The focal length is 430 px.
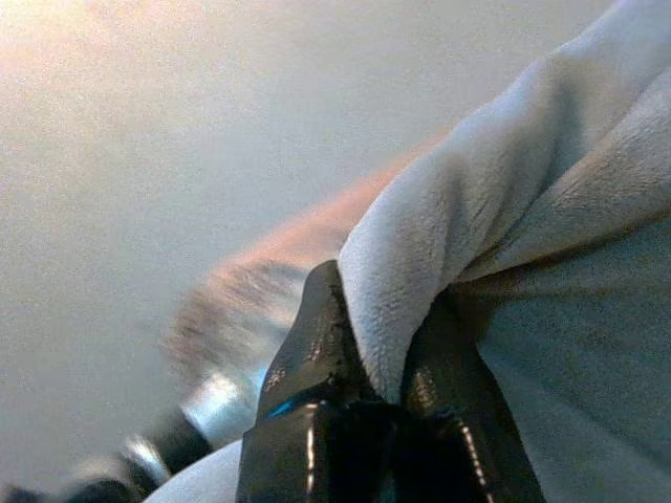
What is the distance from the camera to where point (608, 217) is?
0.241 ft

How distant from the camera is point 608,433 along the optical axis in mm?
83

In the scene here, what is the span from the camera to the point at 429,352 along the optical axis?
62mm

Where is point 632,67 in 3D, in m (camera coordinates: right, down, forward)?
(0.066, -0.040, 0.092)

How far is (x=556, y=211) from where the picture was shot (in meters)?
0.075

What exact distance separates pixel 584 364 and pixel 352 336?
0.053 m

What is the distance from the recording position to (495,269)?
0.262 feet

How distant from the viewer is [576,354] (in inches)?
3.35

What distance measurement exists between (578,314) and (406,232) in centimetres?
4.3

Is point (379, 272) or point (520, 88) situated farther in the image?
point (520, 88)

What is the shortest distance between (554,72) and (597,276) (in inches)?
1.97

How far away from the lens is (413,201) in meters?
0.072

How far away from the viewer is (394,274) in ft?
0.216

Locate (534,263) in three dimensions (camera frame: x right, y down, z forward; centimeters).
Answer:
(4.0, 0.3, 8.4)

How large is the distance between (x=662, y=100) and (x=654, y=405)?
5.7 cm

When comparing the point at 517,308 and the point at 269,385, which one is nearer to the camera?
the point at 269,385

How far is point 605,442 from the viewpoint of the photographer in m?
0.083

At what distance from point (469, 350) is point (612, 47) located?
0.087 metres

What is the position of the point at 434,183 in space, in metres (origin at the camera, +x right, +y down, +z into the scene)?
(0.018, -0.012, 0.075)

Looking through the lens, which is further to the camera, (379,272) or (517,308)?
(517,308)
